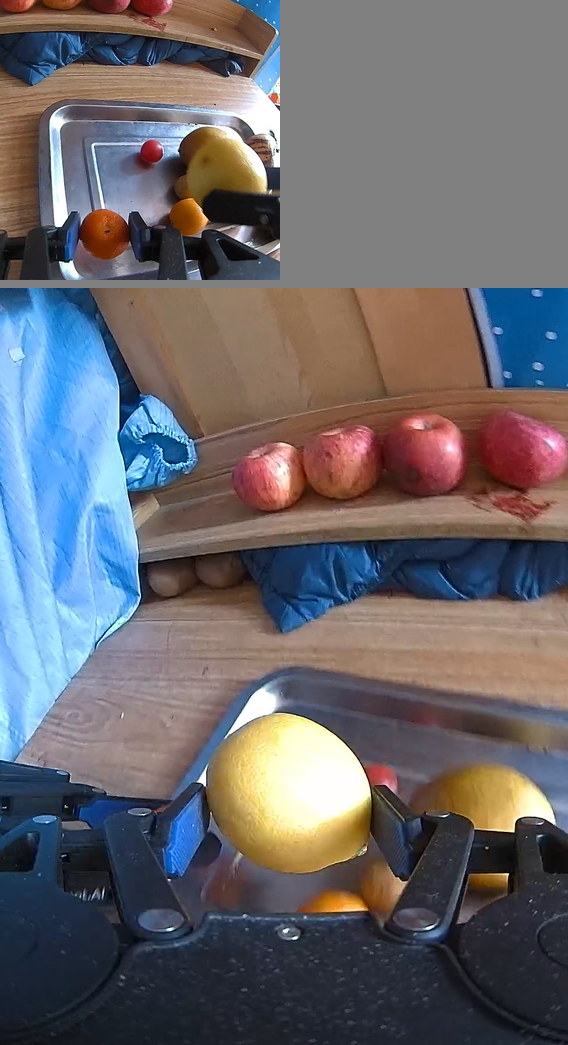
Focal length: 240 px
Along the camera's viewing axis, the shelf at [71, 20] is 277 mm out.
Out of the tomato at [152, 151] and the mandarin at [104, 233], the one further from the camera is the tomato.
Depth-wise, of the surface at [145, 38] and the tray at [51, 144], the nearer is the tray at [51, 144].
The nearer to the camera, of the surface at [5, 83] and the surface at [236, 205], is the surface at [236, 205].
The camera is separated from the surface at [49, 156] by 198 mm.
